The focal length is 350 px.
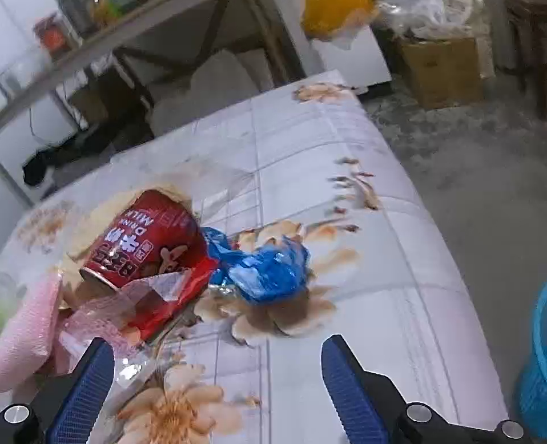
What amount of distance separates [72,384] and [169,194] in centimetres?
22.4

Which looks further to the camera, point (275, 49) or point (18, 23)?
point (18, 23)

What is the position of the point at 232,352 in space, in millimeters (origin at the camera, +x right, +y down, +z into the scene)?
(-25, 84, 215)

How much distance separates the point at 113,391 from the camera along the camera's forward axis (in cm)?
21.6

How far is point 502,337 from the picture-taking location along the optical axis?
1.926ft

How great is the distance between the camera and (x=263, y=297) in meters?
0.205

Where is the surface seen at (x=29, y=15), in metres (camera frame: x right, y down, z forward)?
(-1.546, -1.471, 1.646)

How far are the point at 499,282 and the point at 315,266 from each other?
665 mm

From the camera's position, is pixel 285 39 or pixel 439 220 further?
pixel 285 39

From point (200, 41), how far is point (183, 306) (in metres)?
1.714

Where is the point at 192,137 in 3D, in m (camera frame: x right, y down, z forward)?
(-0.128, -0.140, 0.554)

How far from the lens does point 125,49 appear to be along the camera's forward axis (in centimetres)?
163.3

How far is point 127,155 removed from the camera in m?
0.631

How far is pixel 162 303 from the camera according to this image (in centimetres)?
25.6

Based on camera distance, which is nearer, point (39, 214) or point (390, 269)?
point (390, 269)

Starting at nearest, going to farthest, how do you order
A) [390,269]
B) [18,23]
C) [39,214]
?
[390,269] → [39,214] → [18,23]

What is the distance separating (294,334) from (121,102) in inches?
75.04

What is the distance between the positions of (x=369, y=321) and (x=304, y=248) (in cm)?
7.2

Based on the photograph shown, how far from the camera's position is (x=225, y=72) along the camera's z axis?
133.7 centimetres

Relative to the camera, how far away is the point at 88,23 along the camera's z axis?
2.371 feet

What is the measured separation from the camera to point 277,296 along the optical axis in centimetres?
20.6

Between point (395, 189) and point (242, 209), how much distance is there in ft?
0.478

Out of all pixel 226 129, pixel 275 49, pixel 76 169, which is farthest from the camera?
pixel 275 49
